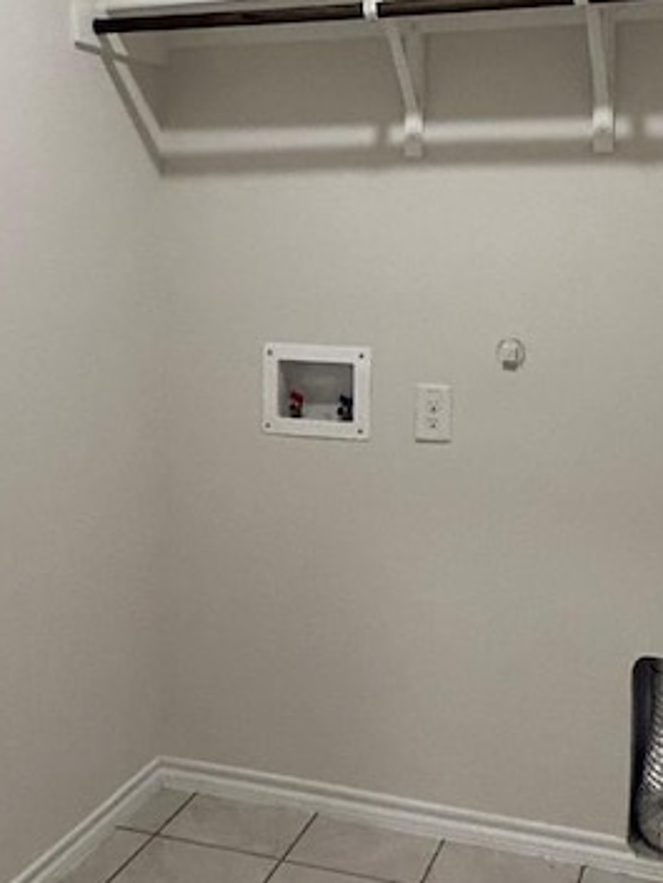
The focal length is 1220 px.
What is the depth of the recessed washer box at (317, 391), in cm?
286.1
